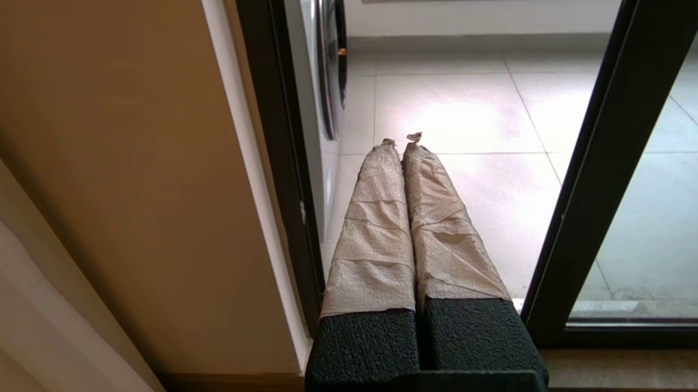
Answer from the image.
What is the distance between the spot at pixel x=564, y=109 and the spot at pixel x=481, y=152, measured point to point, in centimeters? Approximately 45.0cm
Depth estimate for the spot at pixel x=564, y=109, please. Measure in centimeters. Approximately 175.9cm
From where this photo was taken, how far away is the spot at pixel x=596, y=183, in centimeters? Approximately 68.6cm
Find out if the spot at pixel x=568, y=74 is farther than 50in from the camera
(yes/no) Yes
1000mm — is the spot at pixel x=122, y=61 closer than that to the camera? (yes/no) Yes
